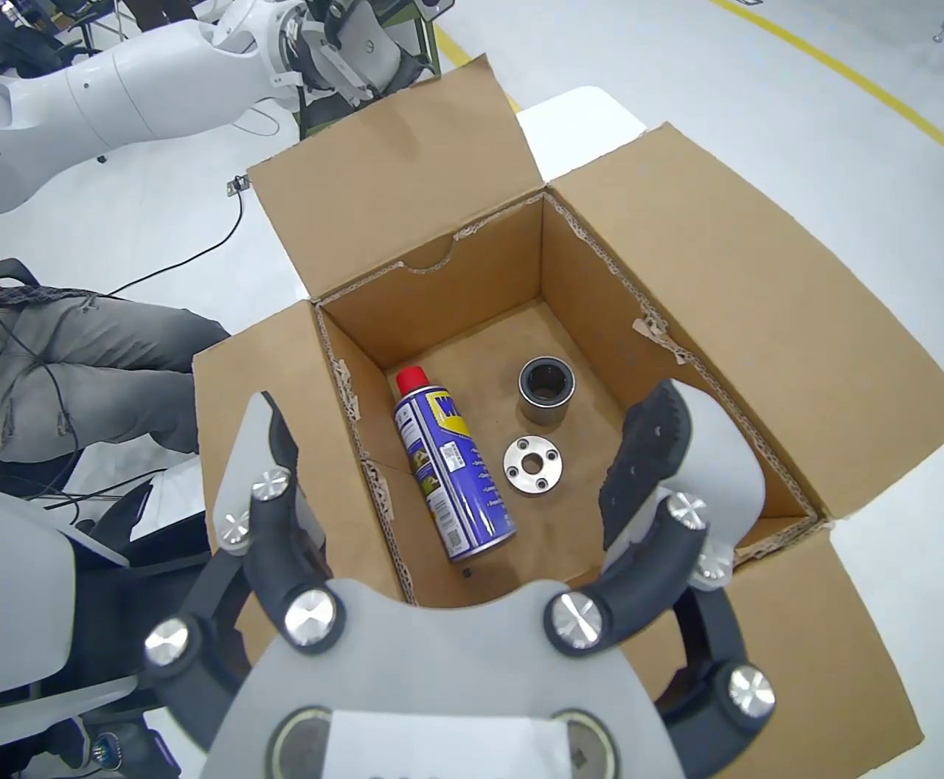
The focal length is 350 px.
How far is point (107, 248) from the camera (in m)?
1.531
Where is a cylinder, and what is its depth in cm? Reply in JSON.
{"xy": [546, 382], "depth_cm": 34.6}
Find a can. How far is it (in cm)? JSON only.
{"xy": [467, 507], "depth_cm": 30.3}
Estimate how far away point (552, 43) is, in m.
1.797
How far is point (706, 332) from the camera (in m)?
0.222
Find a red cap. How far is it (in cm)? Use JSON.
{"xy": [411, 377], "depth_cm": 37.6}
